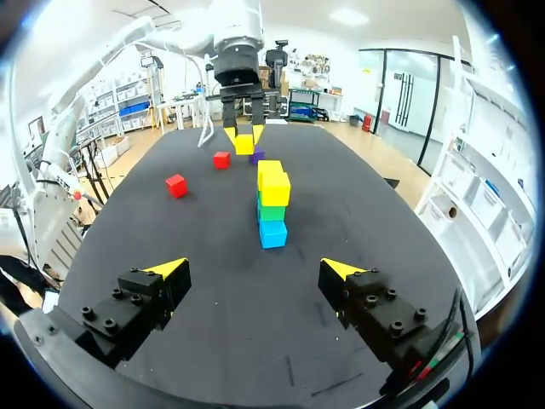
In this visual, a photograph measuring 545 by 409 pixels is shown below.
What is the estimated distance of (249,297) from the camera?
17.7 centimetres

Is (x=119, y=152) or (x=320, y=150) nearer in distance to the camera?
(x=320, y=150)

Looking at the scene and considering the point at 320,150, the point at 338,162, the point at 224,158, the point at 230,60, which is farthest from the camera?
the point at 320,150

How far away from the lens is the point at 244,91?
0.27 metres

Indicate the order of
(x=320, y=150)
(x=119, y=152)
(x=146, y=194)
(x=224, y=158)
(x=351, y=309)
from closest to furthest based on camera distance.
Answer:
(x=351, y=309)
(x=146, y=194)
(x=224, y=158)
(x=320, y=150)
(x=119, y=152)

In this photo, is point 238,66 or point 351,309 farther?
point 238,66

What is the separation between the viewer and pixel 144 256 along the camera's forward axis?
0.21 m

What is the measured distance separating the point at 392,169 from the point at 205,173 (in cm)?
286.6

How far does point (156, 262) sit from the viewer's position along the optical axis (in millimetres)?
201

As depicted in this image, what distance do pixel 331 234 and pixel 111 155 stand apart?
3.33 meters

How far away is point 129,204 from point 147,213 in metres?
0.06

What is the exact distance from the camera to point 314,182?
36.4 cm

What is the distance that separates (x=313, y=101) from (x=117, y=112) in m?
5.01

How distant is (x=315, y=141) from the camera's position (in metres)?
0.57

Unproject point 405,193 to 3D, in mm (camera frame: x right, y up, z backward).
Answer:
(1838, 57, -1734)

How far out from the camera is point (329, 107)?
4.23 metres

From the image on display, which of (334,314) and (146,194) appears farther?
(146,194)

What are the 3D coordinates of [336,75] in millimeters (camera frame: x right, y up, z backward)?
(2044, 3310, -3685)

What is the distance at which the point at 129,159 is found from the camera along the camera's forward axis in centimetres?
226.8

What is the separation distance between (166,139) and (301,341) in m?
0.70

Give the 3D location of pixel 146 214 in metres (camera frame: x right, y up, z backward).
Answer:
(-0.202, -0.028, -0.273)

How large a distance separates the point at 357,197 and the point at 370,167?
0.19m

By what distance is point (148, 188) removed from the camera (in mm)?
334
